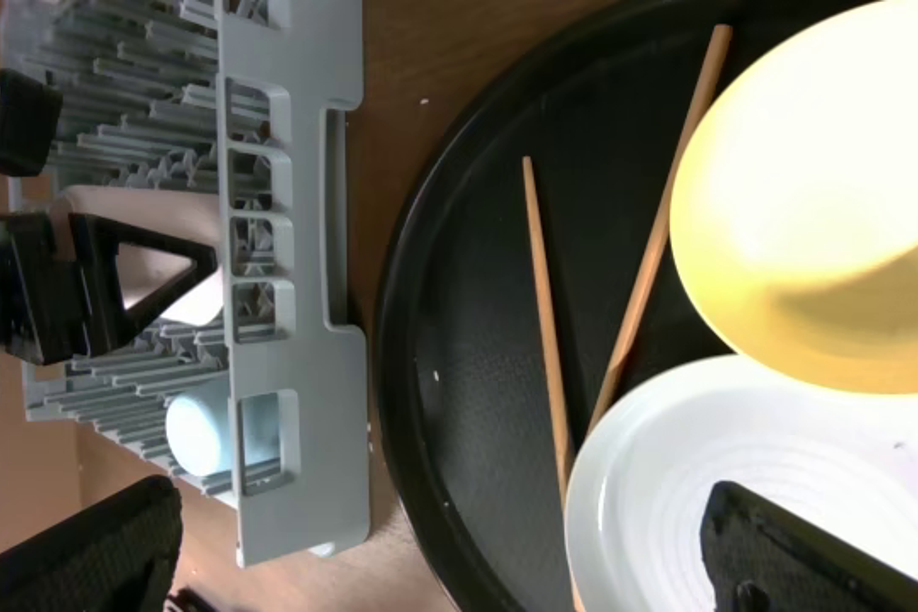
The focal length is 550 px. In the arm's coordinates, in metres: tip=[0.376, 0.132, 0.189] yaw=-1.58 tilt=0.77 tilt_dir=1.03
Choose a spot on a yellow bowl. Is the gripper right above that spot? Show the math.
Yellow bowl: pixel (830, 201)
Spot straight below the gripper: (710, 368)
Error right in the image ≈ 0.037 m
Error up in the image ≈ 0.067 m
Image right, in the arm's axes = (cos(yaw), sin(yaw)) = (cos(-1.58), sin(-1.58)) = (-0.009, -1.000)
Image up, in the arm's axes = (-sin(yaw), cos(yaw)) = (1.000, -0.009)
Move = error right × image right + error up × image up = 0.037 × (-0.009, -1.000) + 0.067 × (1.000, -0.009) = (0.067, -0.038) m
New position = tip + move = (0.376, 0.132) + (0.067, -0.038) = (0.443, 0.094) m
Distance to move = √(0.067² + (-0.038)²) = 0.077 m
Lined up (within 0.02 m)? 0.077 ≥ 0.02, so no
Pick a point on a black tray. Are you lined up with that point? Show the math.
Black tray: pixel (585, 107)
Spot straight below the gripper: (710, 368)
Error right in the image ≈ -0.067 m
Error up in the image ≈ 0.122 m
Image right, in the arm's axes = (cos(yaw), sin(yaw)) = (cos(-1.58), sin(-1.58)) = (-0.009, -1.000)
Image up, in the arm's axes = (-sin(yaw), cos(yaw)) = (1.000, -0.009)
Move = error right × image right + error up × image up = -0.067 × (-0.009, -1.000) + 0.122 × (1.000, -0.009) = (0.123, 0.066) m
New position = tip + move = (0.376, 0.132) + (0.123, 0.066) = (0.499, 0.198) m
Distance to move = √(0.123² + 0.066²) = 0.140 m
Lined up (within 0.02 m)? 0.140 ≥ 0.02, so no
